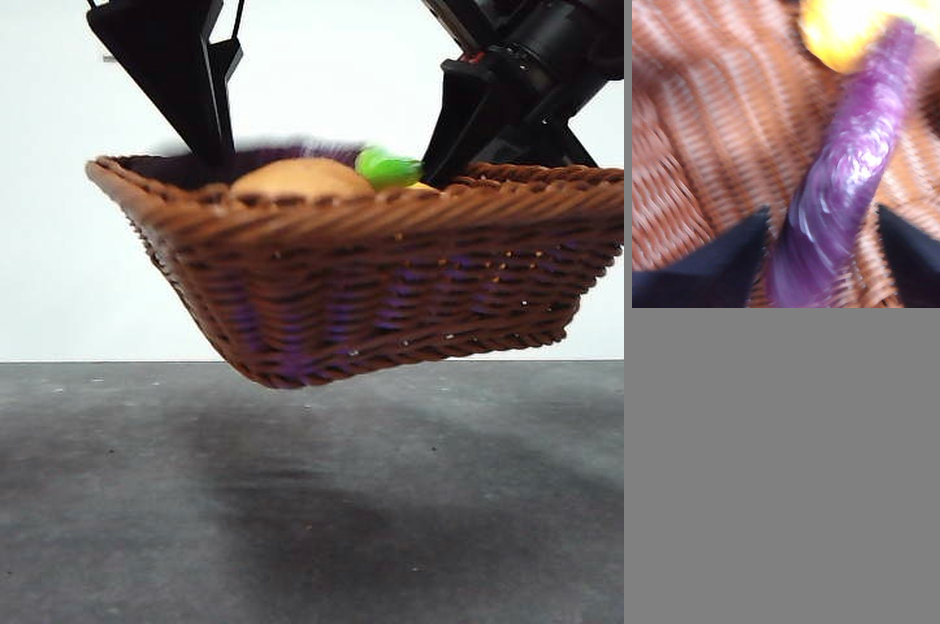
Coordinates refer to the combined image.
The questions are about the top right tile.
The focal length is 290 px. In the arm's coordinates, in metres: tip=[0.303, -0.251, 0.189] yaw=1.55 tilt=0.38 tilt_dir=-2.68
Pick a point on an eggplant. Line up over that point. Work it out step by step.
Eggplant: at (847, 174)
Spot straight below the gripper: (822, 213)
Error right in the image: about 0.014 m
Error up in the image: about 0.020 m
Image right, in the arm's axes = (cos(yaw), sin(yaw)) = (cos(1.55), sin(1.55)) = (0.021, 1.000)
Image up, in the arm's axes = (-sin(yaw), cos(yaw)) = (-1.000, 0.021)
Move = error right * image right + error up * image up = 0.014 * (0.021, 1.000) + 0.020 * (-1.000, 0.021) = (-0.020, 0.014) m
New position = tip + move = (0.303, -0.251) + (-0.020, 0.014) = (0.283, -0.237) m
Distance to move = sqrt((-0.020)^2 + 0.014^2) = 0.024 m
Already lined up (within 0.02 m)? 0.024 >= 0.02, so no
